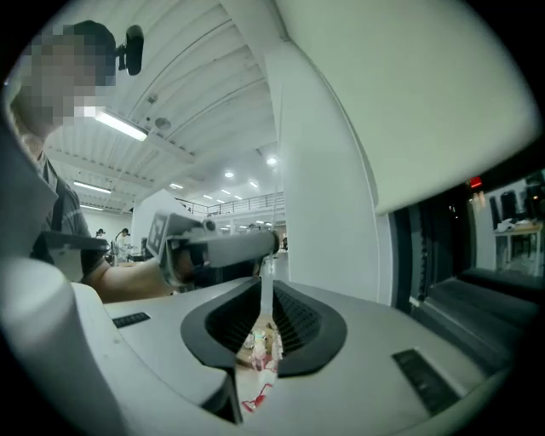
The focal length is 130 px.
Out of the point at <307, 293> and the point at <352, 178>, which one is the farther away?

The point at <352, 178>

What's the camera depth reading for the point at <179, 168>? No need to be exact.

2200mm

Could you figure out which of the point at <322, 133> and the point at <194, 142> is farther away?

The point at <194, 142>

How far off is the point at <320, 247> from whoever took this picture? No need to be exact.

277mm

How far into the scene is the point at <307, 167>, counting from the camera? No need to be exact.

309mm

